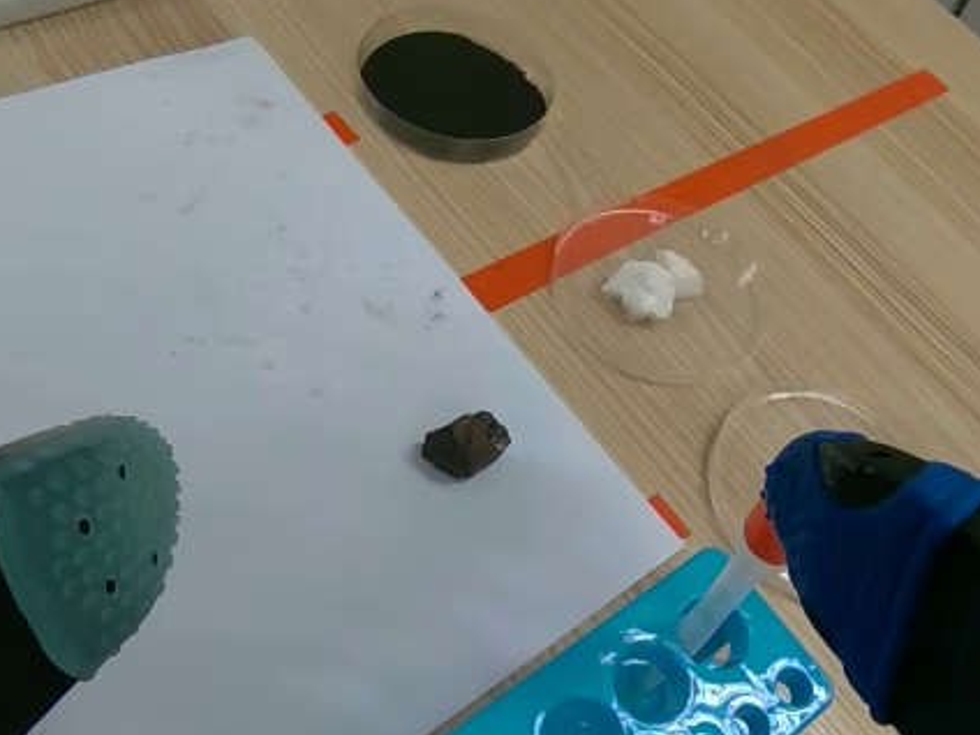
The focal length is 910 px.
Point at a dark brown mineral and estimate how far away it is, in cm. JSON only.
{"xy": [470, 442], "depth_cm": 30.3}
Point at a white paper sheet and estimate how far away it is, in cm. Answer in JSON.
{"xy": [153, 241], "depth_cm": 33.7}
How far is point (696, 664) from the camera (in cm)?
25.9
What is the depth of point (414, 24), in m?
0.43
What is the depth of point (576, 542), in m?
0.32
